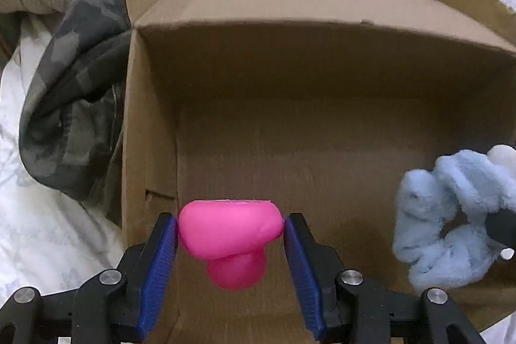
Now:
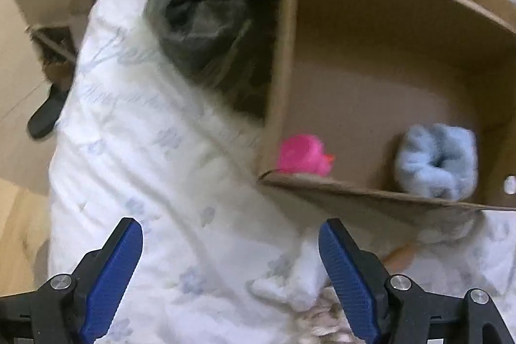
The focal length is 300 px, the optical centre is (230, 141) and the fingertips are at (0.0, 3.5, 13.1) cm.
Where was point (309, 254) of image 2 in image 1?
out of view
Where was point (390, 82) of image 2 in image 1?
[340, 148]
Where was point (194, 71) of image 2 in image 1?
[80, 198]
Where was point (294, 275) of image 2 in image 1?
out of view
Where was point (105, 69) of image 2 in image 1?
[8, 194]
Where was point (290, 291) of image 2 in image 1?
out of view
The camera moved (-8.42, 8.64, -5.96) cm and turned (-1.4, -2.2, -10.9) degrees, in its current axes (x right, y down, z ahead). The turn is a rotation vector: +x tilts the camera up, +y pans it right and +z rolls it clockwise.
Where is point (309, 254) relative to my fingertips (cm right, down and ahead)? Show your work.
Same point in image 1: out of view, so can't triangulate
Depth by eye ≈ 21.1 cm
Right of the camera ≈ 6.0 cm
Down from the camera ≈ 8.6 cm
From the fingertips = (right, down, depth) - fingertips = (6.0, 8.6, 21.1) - (0.0, 3.5, 13.1) = (6.0, 5.1, 8.0) cm
Between the fingers? no
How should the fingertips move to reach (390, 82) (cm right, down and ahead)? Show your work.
Same point in image 1: (340, 148)
Lens distortion: too large to triangulate
Depth by eye ≈ 28.7 cm
Right of the camera ≈ 17.3 cm
Down from the camera ≈ -6.4 cm
From the fingertips = (right, down, depth) - fingertips = (17.3, -6.4, 28.7) - (0.0, 3.5, 13.1) = (17.3, -9.9, 15.6) cm
Between the fingers? no
